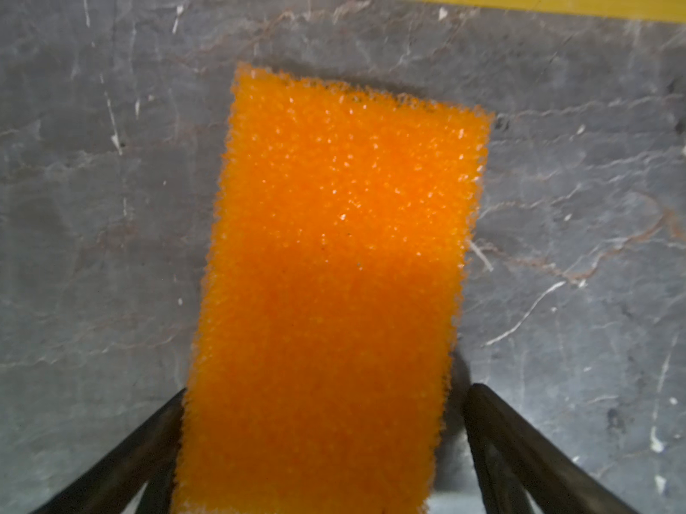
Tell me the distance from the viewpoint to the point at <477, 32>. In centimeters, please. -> 9.5 cm
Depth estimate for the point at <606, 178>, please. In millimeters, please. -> 99 mm
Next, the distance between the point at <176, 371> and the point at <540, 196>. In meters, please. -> 0.135 m
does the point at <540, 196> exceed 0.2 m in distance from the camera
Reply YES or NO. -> NO
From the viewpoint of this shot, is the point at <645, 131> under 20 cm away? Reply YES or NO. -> YES
